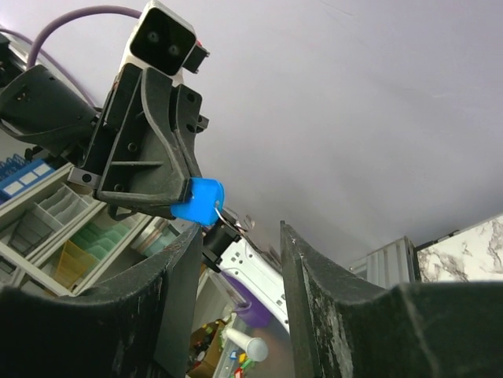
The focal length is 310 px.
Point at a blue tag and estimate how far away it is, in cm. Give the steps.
Location: (208, 196)
Edge pixels: (192, 221), (205, 178)
Apparent size = √((205 - 192)² + (221 - 178)²) = 45 px
Real size ≈ 2.1 cm
Depth = focal length × real size / apparent size = 310 × 2.1 / 45 = 14.5 cm
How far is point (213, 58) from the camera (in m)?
0.542
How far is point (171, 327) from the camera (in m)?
0.092
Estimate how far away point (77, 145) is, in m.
0.273
